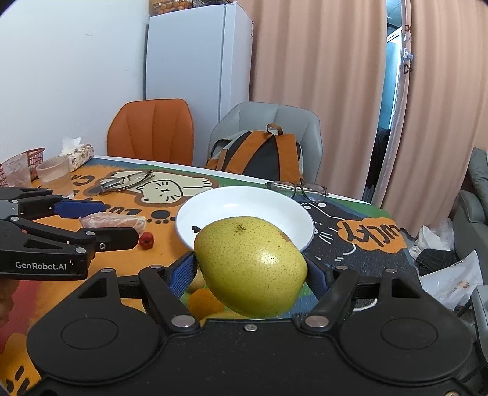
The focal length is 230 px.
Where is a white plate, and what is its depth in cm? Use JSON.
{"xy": [209, 206], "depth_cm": 37.9}
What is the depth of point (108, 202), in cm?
41.0
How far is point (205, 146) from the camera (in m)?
1.166
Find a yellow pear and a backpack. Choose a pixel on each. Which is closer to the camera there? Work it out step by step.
Yellow pear: pixel (253, 268), depth: about 10.3 cm
Backpack: pixel (268, 156), depth: about 78.6 cm
Depths: 10.3 < 78.6
Answer: yellow pear
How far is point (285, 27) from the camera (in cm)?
117.3
